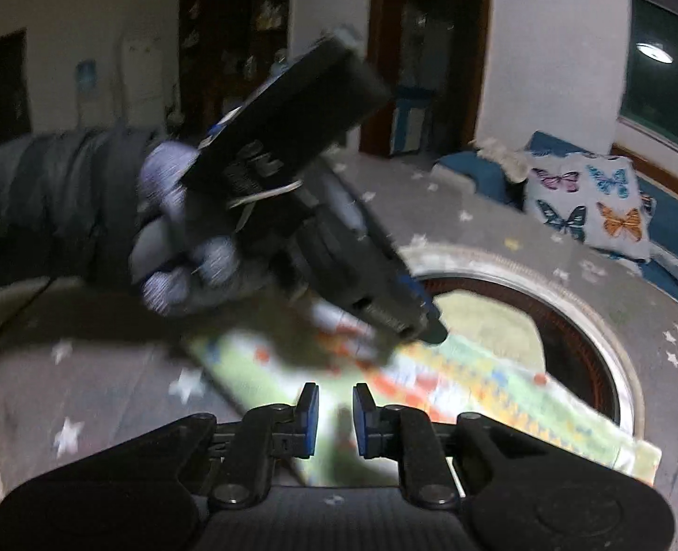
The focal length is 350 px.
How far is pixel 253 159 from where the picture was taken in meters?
0.124

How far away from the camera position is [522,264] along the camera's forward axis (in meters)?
0.365

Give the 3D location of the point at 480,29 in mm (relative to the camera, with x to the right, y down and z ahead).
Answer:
(798, -1416, 1508)

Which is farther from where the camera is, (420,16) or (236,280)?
(420,16)

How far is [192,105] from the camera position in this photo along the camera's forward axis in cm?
375.3

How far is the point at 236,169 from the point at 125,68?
4446mm

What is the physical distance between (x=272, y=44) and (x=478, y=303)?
10.825ft

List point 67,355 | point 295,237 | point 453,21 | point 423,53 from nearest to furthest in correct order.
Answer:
point 295,237, point 67,355, point 453,21, point 423,53

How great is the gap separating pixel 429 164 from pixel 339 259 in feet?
10.613

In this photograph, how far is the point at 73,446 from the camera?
15.1cm

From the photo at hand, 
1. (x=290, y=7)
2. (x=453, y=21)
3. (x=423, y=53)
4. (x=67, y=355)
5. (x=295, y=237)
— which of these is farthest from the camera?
(x=423, y=53)

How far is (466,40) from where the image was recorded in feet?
9.824

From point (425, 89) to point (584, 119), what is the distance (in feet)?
6.643

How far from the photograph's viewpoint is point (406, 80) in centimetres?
336.3

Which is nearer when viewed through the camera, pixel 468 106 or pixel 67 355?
pixel 67 355

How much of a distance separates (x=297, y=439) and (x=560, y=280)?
0.372 metres

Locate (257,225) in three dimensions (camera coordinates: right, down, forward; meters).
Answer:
(-0.035, -0.022, 0.149)

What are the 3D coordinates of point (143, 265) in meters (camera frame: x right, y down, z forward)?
(-0.106, -0.007, 0.169)

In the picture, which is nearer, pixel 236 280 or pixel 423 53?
pixel 236 280

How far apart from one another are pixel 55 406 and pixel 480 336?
1.069ft

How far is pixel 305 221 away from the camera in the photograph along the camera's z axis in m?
0.144

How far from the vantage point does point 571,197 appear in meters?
1.179

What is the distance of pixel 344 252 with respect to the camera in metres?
0.140
